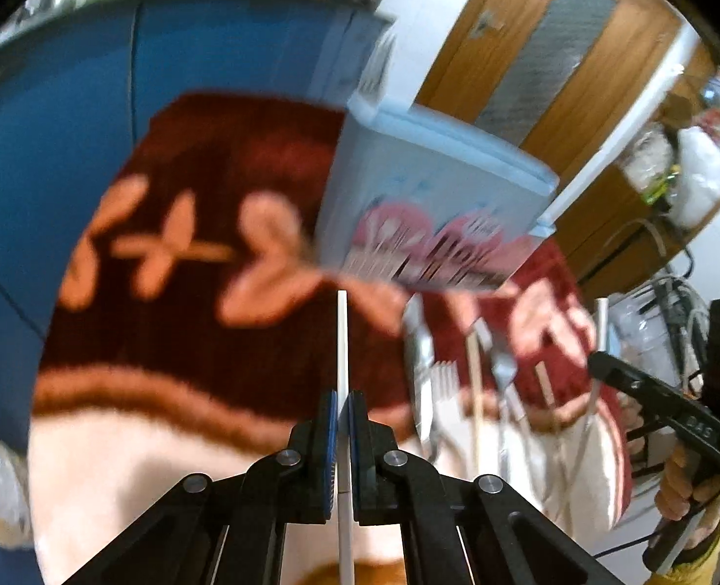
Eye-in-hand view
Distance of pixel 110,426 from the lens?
about 11.1 cm

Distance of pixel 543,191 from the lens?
about 18.6 cm

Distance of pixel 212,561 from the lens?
about 4.5 cm

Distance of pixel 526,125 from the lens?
about 113.7 cm

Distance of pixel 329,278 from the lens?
about 21.7 cm

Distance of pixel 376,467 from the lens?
about 7.4 cm

